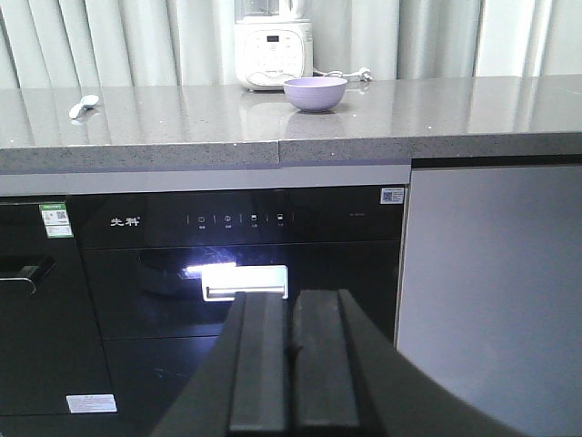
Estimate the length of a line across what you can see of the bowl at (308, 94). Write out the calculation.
True span ~ 11.6 cm
Endpoints: (285, 94), (343, 94)
Span in the image = 343 - 285 = 58 px
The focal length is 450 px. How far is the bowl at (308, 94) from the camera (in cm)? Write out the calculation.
Depth = focal length * true span / span in the image = 450 * 11.6 / 58 = 90.0 cm
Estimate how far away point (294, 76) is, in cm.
114.7
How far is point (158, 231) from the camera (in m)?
0.823
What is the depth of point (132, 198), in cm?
79.6
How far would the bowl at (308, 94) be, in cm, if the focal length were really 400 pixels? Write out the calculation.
Depth = focal length * true span / span in the image = 400 * 11.6 / 58 = 80.0 cm
